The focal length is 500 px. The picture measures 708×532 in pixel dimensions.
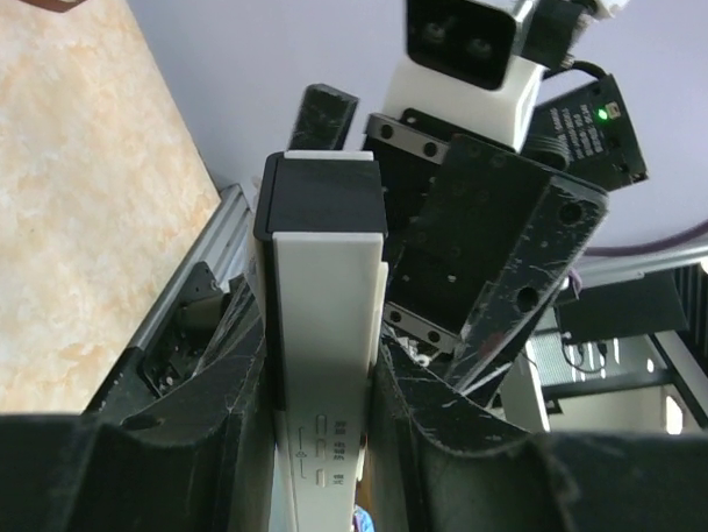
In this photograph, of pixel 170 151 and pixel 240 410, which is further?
pixel 170 151

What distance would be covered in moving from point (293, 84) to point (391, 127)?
559mm

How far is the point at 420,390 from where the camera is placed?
9.1cm

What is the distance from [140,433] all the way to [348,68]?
705mm

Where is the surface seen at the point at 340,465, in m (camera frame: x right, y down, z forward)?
(-0.004, 0.053, 0.134)

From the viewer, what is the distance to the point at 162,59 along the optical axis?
70.1 cm

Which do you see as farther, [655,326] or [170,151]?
[655,326]

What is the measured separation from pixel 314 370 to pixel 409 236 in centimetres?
11.9

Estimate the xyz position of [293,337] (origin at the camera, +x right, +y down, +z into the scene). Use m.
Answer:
(-0.012, 0.014, 0.100)

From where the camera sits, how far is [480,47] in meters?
0.180

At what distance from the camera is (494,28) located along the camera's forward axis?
171 millimetres

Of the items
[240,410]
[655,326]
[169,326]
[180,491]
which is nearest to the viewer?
[180,491]

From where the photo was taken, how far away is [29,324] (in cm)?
37.4

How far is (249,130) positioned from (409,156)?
60.0cm

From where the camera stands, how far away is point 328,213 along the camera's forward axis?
8.9 centimetres

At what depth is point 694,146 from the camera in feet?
2.431

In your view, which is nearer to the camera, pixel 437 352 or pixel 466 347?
pixel 466 347

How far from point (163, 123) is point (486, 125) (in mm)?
543

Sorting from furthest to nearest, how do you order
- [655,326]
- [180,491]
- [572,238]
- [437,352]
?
[655,326] → [437,352] → [572,238] → [180,491]

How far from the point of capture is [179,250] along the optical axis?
1.999 ft

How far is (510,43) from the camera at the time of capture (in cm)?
17.3

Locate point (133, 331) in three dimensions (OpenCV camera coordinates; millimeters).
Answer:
(-224, 66, 494)

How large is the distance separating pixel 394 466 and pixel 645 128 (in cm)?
80.2
